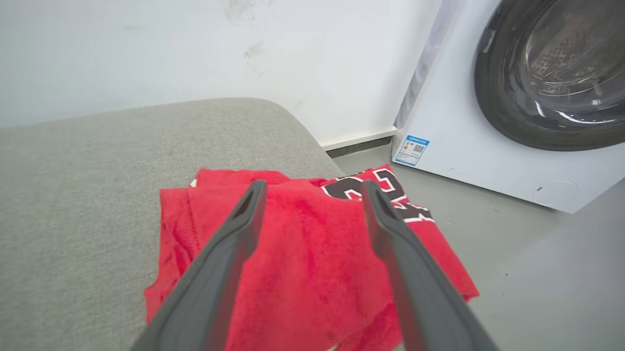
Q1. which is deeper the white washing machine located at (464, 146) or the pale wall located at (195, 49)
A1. The farther one is the white washing machine.

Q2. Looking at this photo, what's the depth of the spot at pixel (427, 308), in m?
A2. Approximately 0.058 metres.

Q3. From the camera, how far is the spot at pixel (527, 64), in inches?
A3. I'd estimate 19.6 inches.

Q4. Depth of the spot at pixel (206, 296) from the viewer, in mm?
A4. Somewhere near 60 millimetres.

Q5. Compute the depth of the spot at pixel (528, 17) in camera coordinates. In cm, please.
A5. It's roughly 43.9 centimetres from the lens.

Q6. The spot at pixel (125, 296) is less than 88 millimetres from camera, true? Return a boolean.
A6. False

